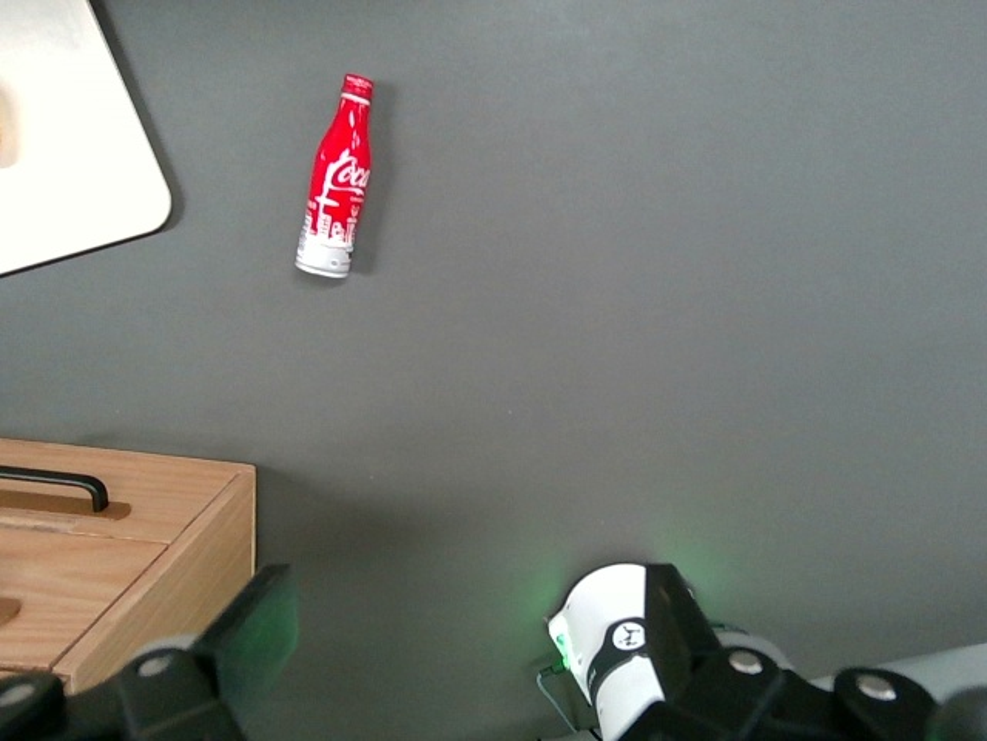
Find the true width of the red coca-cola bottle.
48 mm

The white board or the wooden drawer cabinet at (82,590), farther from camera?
the white board

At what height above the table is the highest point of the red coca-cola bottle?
52 mm

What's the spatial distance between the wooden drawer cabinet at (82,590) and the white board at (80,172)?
412 mm

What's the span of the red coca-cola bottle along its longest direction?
187 mm

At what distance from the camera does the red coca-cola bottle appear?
554 mm

